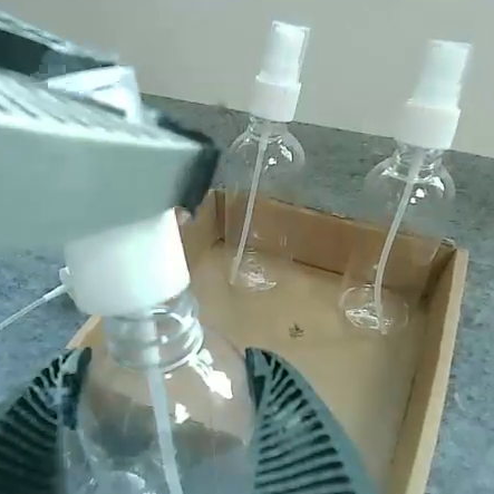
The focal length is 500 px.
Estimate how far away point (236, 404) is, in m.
0.106
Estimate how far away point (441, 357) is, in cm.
21.7
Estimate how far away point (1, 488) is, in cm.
8.1
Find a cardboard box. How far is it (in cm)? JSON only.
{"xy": [381, 384], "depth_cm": 25.4}
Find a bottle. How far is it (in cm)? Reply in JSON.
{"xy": [409, 191], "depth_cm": 22.8}
